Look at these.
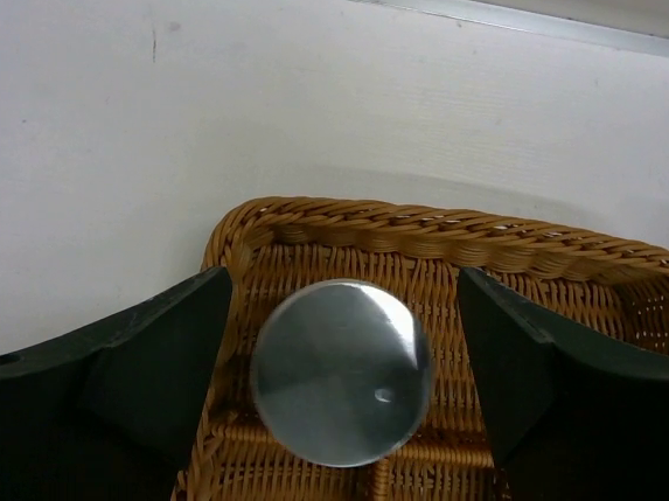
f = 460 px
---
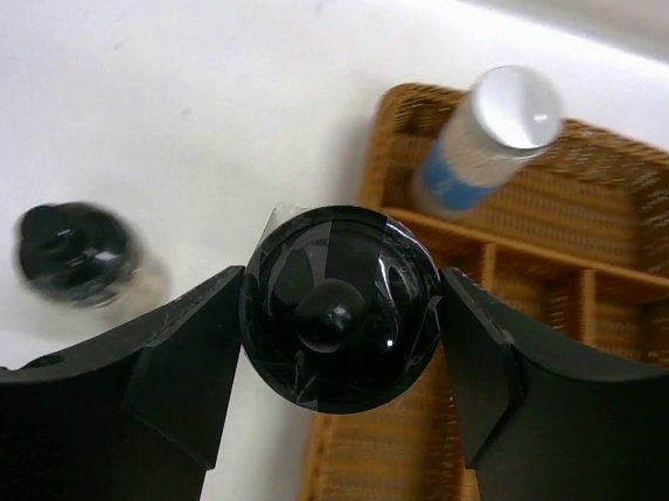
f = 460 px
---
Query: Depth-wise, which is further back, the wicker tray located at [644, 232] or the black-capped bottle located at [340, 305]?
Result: the wicker tray
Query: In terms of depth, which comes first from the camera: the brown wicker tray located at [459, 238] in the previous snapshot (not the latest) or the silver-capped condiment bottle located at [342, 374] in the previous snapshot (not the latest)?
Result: the silver-capped condiment bottle
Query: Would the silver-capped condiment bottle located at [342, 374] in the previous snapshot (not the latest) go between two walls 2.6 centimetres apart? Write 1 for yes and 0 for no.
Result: 0
